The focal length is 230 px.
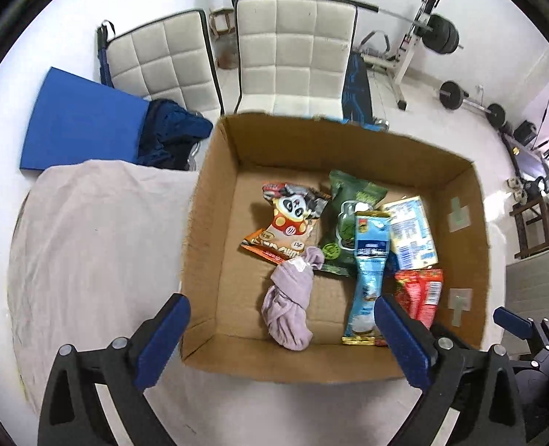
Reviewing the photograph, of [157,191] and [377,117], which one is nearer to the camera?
[157,191]

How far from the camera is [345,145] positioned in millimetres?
261

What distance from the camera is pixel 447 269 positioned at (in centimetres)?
25.7

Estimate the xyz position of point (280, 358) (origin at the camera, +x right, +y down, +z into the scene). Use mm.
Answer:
(6, 149, 219)

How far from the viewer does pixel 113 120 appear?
0.53 metres

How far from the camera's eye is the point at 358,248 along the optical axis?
0.873 feet

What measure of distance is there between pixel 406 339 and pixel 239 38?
2.904 ft

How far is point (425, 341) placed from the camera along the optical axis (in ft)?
0.22

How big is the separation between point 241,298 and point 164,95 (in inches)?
32.68

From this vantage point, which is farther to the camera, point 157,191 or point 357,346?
point 157,191

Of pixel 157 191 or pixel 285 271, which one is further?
pixel 157 191

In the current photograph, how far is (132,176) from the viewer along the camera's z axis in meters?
0.33

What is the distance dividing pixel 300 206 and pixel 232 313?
0.17 m

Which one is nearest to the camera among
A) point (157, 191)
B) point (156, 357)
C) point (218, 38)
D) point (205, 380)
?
point (156, 357)

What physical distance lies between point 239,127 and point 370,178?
0.664 ft

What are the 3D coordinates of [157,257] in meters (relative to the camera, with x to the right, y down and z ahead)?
(-0.169, 0.049, 0.297)

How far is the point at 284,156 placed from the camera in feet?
1.00

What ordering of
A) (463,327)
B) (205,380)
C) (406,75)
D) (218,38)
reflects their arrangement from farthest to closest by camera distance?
(406,75), (218,38), (205,380), (463,327)

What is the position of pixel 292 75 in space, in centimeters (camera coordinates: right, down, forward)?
(6.5, -56.8, 74.0)

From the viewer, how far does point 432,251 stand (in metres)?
0.26

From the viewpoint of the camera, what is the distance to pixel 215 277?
0.887 feet

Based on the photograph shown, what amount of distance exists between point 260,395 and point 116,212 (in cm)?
35.7

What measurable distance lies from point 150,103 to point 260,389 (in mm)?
892
